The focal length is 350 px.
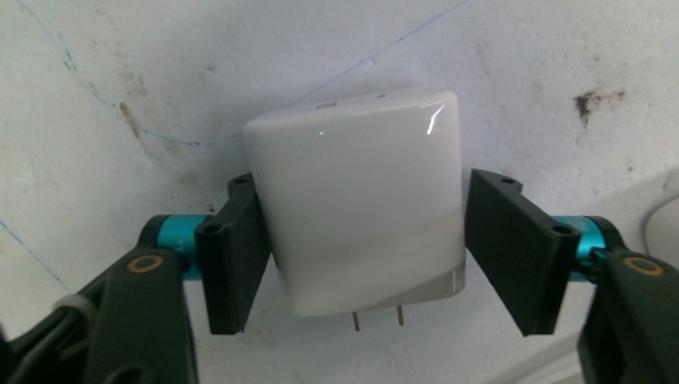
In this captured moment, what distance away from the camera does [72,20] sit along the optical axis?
88 millimetres

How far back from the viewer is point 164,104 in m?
0.095

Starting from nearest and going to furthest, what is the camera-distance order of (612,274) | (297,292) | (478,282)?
(612,274), (297,292), (478,282)

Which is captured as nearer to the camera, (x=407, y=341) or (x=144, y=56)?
(x=144, y=56)

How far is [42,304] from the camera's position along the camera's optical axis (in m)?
0.117

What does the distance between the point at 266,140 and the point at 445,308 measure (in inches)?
3.30

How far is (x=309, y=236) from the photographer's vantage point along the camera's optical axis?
7.9 centimetres

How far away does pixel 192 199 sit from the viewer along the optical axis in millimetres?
104

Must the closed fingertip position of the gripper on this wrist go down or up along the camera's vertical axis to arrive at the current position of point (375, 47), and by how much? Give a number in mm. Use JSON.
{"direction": "up", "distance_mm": 40}

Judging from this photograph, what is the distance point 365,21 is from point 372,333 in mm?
99

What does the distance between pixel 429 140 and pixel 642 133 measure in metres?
0.071

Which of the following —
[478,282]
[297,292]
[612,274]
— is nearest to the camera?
[612,274]

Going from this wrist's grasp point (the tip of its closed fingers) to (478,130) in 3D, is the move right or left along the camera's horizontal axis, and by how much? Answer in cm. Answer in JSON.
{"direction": "right", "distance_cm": 2.9}

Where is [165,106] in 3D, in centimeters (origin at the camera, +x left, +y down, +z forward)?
(4.8, -2.4, 9.5)

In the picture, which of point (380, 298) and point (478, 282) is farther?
point (478, 282)

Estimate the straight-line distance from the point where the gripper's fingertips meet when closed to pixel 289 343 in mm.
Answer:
59

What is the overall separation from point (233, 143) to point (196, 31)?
3.0 centimetres

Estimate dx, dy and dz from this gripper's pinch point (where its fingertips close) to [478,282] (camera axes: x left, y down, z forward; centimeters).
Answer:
(-3.6, 2.8, 0.2)

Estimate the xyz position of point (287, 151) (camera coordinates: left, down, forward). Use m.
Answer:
(0.011, -0.009, 0.075)

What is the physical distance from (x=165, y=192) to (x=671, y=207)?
0.489 feet

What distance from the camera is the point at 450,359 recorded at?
0.125 metres

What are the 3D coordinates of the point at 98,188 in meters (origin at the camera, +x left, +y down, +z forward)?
(0.072, -0.001, 0.103)

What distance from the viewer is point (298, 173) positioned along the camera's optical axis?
7.6 cm

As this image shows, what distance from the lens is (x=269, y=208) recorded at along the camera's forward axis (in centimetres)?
7.3

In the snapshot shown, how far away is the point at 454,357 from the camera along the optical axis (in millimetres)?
124

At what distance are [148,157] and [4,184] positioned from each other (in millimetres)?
45

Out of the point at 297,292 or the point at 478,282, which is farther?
the point at 478,282
